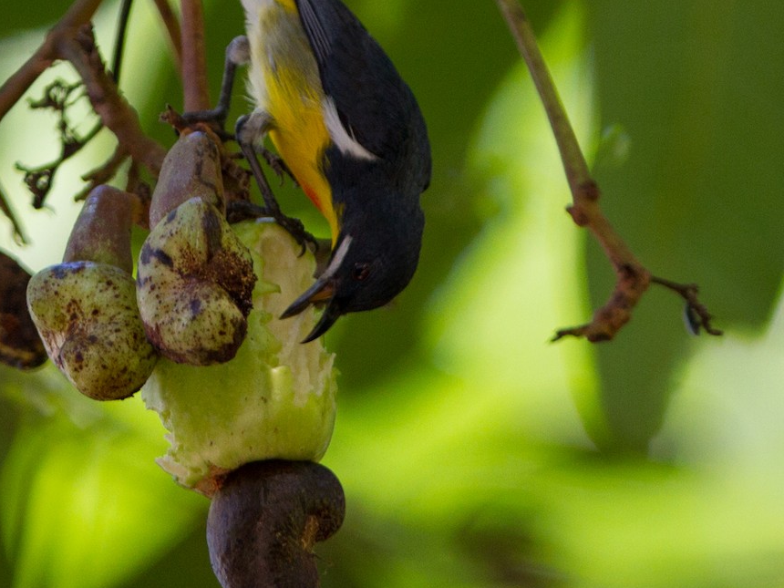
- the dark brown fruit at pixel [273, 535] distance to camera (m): 0.248
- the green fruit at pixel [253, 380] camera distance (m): 0.252
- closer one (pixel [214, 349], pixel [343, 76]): pixel [214, 349]
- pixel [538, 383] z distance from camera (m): 0.376
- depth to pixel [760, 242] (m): 0.349
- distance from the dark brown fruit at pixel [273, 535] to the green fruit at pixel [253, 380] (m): 0.026
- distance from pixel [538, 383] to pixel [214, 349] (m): 0.168
